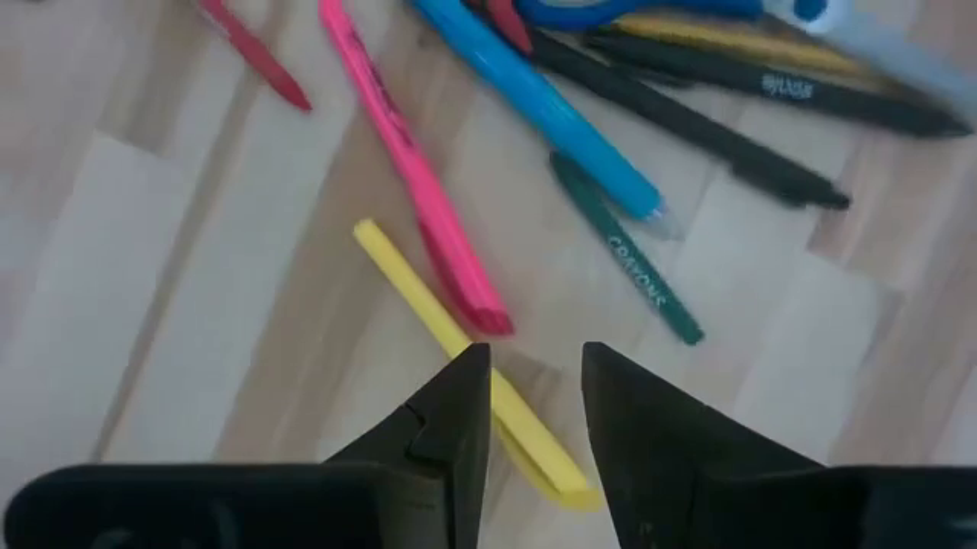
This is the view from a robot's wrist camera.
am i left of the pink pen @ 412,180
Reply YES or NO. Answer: NO
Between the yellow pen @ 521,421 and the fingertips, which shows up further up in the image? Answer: In the image, the fingertips appear further up.
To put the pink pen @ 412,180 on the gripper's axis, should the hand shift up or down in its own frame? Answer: To aim directly at the pink pen @ 412,180, the end effector must shift, in its own frame, up.
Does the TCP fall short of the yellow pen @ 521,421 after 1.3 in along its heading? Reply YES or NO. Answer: YES
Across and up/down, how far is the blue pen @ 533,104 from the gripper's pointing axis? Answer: The gripper should go 0.5 cm right and 5.2 cm up.
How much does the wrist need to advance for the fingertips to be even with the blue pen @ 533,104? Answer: Roughly 8.8 cm.
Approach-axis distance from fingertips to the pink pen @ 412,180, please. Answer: Roughly 8.4 cm ahead of the tips.
